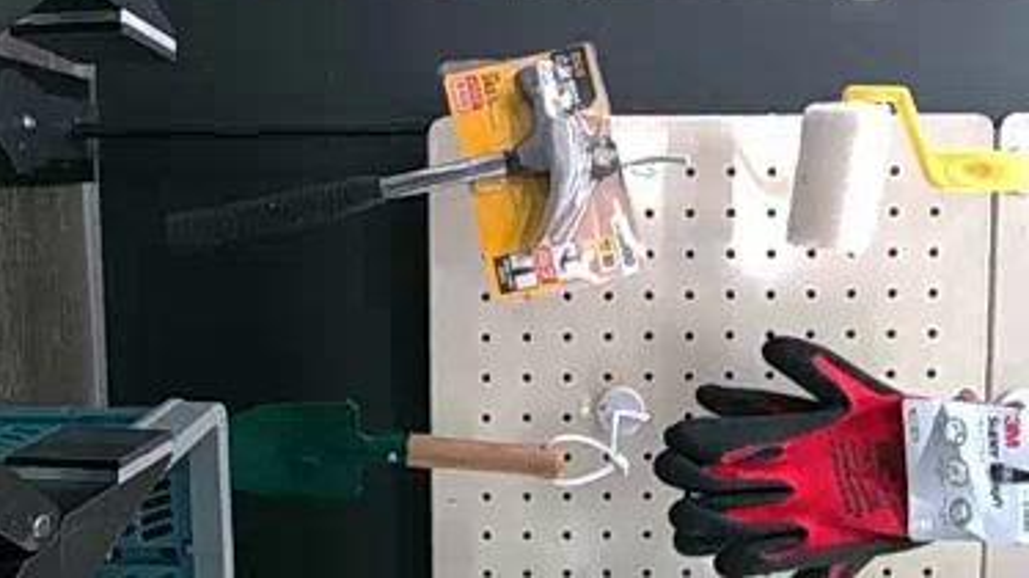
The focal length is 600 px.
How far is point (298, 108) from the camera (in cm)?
46.4
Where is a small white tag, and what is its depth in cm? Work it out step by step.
Location: (967, 441)
Edges: (967, 403), (967, 538)
Span in the image = 538 - 403 = 135 px
Real span ≈ 7.0 cm
Distance from the camera = focal length * real span / span in the image = 600 * 7.0 / 135 = 31.1 cm
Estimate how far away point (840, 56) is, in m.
0.475
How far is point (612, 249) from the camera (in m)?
0.346
